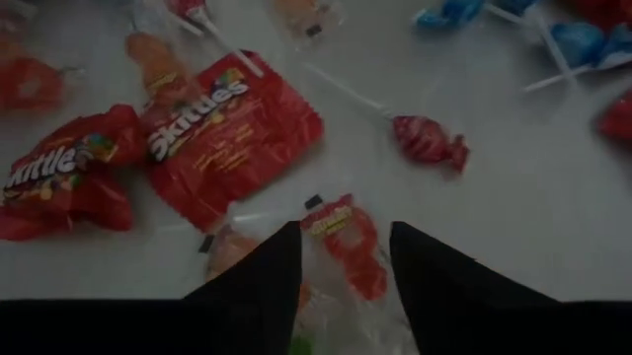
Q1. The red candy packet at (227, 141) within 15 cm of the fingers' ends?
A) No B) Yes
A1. B

